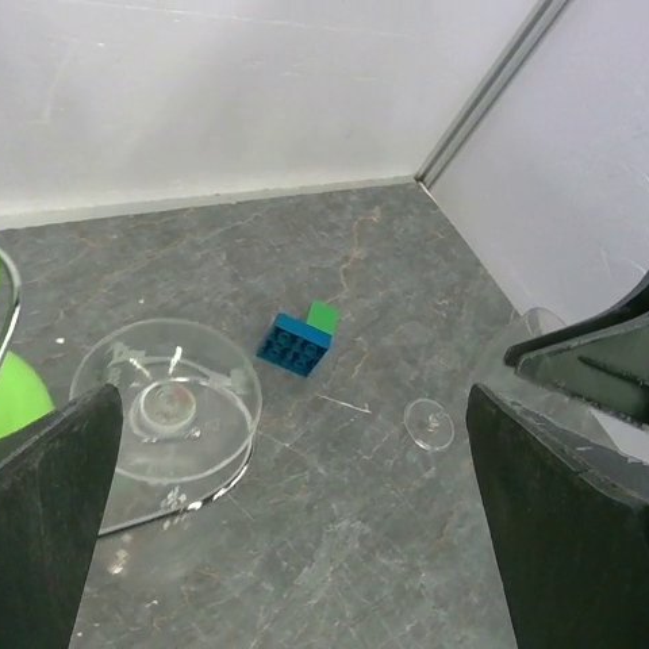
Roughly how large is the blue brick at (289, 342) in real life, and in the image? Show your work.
True span ≈ 6.3 cm
Opposite edges: (268, 332), (320, 358)
Span in the image = √((320 − 268)² + (358 − 332)²) = 58 px
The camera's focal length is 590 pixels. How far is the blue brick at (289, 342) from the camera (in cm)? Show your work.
Depth = focal length × true span / span in the image = 590 × 6.3 / 58 = 64.1 cm
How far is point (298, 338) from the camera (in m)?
0.619
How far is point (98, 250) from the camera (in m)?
0.656
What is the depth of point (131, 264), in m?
0.663
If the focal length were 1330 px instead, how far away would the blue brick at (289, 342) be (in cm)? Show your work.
Depth = focal length × true span / span in the image = 1330 × 6.3 / 58 = 144.5 cm
